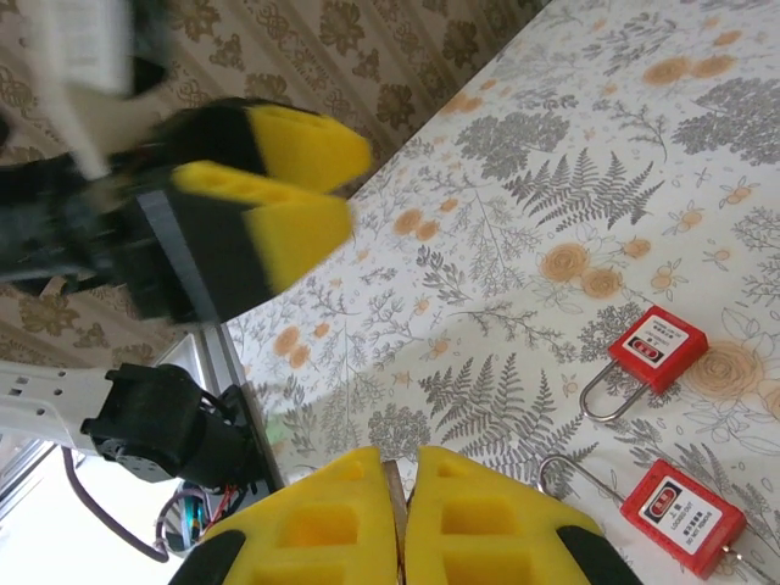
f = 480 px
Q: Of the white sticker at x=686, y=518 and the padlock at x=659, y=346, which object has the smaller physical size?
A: white sticker
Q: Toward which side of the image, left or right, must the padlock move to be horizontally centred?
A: left
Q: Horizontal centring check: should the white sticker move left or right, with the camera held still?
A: left
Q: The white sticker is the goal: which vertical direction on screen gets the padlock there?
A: down
